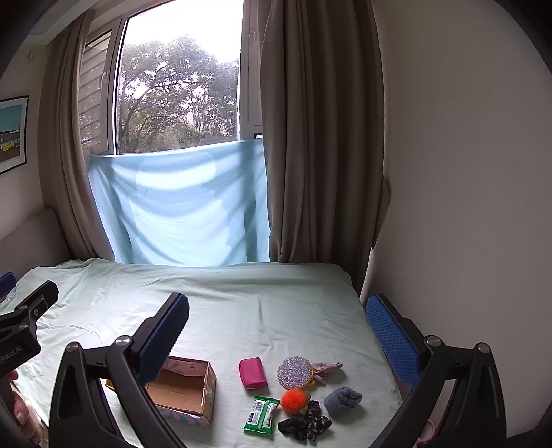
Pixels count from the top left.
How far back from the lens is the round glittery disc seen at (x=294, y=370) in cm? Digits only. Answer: 50.0
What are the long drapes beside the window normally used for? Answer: Blocking light and giving privacy
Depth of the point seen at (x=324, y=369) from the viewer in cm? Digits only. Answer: 48.3
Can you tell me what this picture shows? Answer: Dark gripper fingers with blue pads reach over a pale sheet holding an open box and several small items, with a tall curtained window behind.
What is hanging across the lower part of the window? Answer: A light blue cloth
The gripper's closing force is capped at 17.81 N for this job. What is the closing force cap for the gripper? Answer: 17.81 N
